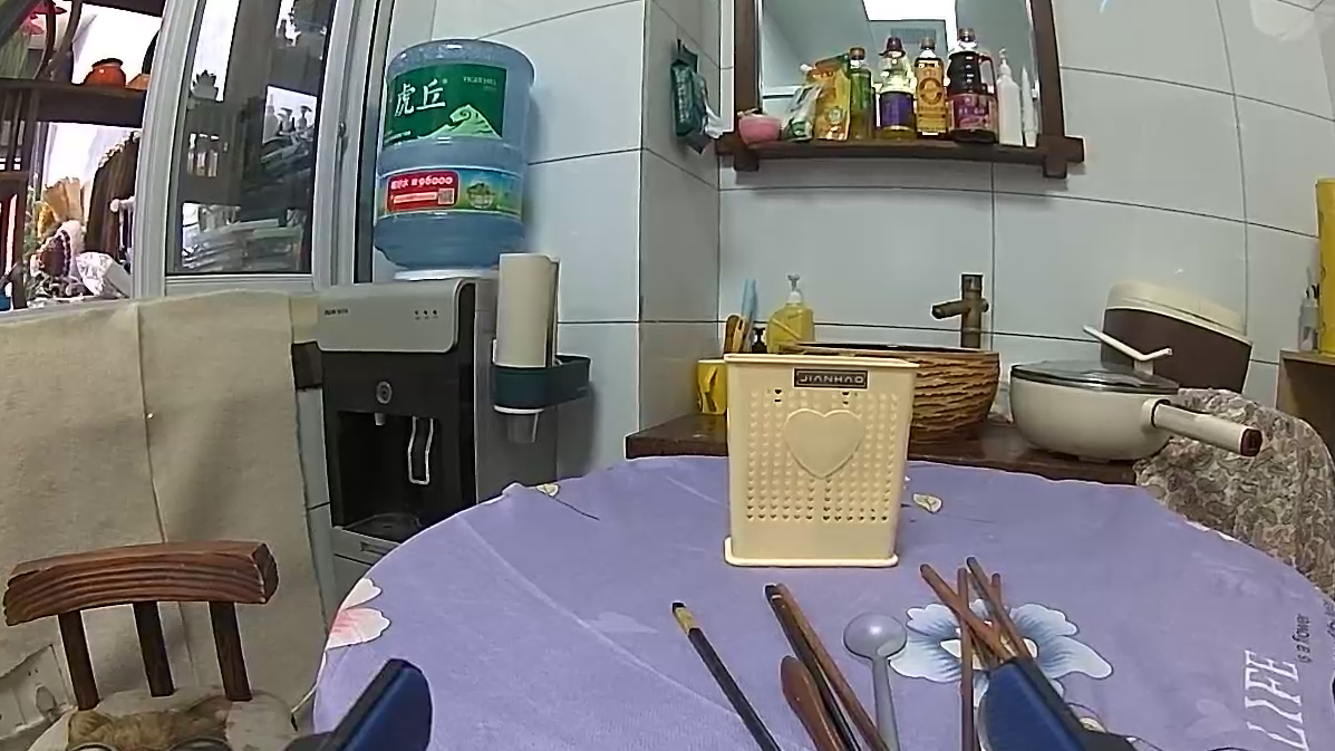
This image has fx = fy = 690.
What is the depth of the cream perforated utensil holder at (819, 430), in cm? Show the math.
True size ≈ 12.9 cm
Edge pixels: (729, 459), (903, 461)
Apparent size = √((903 − 729)² + (461 − 459)²) = 174 px
Depth = focal length × true size ÷ apparent size = 690 × 12.9 ÷ 174 = 51.2 cm
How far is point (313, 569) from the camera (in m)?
1.060
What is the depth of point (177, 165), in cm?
79.7
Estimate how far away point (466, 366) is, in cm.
94.5
